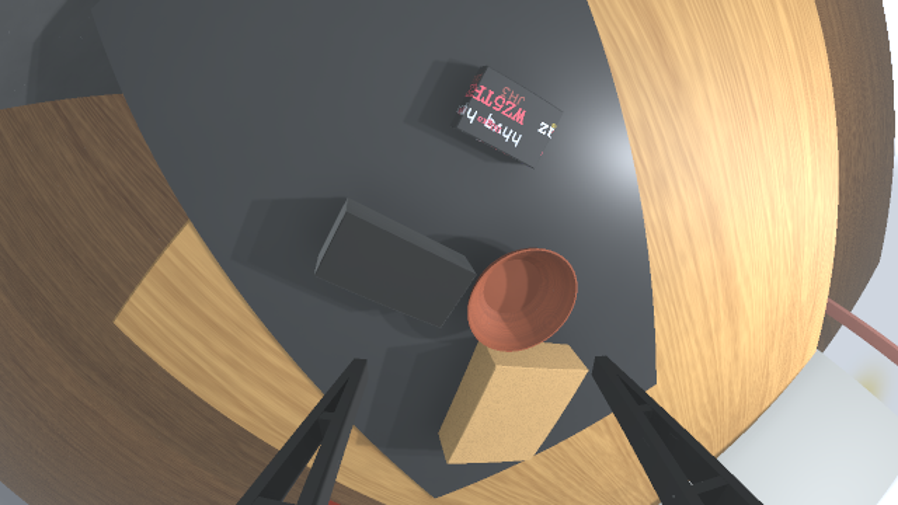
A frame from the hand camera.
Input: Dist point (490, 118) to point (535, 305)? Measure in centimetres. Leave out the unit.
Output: 16.5
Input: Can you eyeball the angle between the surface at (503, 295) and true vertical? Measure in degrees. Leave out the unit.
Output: 90
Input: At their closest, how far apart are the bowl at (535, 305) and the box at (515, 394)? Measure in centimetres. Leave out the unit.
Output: 0.8
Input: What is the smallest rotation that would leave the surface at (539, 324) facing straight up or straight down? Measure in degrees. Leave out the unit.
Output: 55
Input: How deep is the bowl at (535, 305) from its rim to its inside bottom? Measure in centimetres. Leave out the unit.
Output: 2.8
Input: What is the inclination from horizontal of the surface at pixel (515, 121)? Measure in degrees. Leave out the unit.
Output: 0
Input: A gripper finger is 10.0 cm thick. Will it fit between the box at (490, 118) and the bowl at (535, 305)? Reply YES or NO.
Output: NO
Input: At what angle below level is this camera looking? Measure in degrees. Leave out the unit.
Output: 63
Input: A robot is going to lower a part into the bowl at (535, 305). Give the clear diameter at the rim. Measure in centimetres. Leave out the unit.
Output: 9.1
